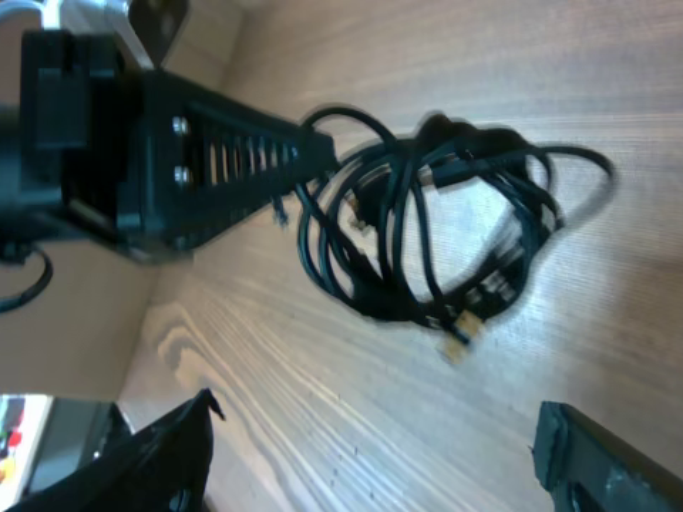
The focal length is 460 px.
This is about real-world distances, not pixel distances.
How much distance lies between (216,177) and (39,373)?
2.656 ft

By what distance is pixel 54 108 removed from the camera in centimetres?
16.2

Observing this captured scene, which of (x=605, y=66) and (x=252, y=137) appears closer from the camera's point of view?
(x=252, y=137)

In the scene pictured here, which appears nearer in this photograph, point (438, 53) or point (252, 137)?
point (252, 137)

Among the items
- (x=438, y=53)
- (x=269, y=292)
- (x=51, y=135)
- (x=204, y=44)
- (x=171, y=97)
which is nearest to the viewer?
(x=51, y=135)

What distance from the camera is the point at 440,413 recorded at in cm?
35.5

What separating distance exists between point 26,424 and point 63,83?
2197 millimetres

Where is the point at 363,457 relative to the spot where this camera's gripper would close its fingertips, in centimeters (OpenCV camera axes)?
(1.2, 14.3, 31.2)

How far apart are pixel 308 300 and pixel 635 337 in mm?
338

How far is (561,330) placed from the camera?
29.8cm

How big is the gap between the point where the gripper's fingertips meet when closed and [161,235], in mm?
129

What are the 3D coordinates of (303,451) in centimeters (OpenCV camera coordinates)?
(-3.7, 19.7, 46.8)

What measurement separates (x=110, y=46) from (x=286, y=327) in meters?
0.406

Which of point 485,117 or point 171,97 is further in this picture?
point 485,117

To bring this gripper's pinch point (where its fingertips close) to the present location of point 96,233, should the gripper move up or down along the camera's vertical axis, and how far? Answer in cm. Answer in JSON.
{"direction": "up", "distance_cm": 4.3}

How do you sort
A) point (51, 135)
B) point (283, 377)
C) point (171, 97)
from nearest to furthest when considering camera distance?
point (51, 135)
point (171, 97)
point (283, 377)

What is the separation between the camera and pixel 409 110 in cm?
46.7

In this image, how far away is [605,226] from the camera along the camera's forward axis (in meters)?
0.291

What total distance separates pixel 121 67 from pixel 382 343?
31.0 centimetres

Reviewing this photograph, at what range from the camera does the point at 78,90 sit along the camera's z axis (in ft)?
0.538

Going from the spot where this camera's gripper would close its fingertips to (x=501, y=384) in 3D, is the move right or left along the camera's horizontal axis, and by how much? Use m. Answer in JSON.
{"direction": "right", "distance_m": 0.107}

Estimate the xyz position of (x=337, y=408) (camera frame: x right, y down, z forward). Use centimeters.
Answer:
(-0.2, 14.7, 44.6)

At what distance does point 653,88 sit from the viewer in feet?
0.940

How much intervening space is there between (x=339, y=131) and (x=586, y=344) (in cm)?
37.8

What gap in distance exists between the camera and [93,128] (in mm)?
168

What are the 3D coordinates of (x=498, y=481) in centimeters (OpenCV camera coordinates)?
(10.8, 15.5, 30.7)

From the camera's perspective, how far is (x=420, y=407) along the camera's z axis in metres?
0.372
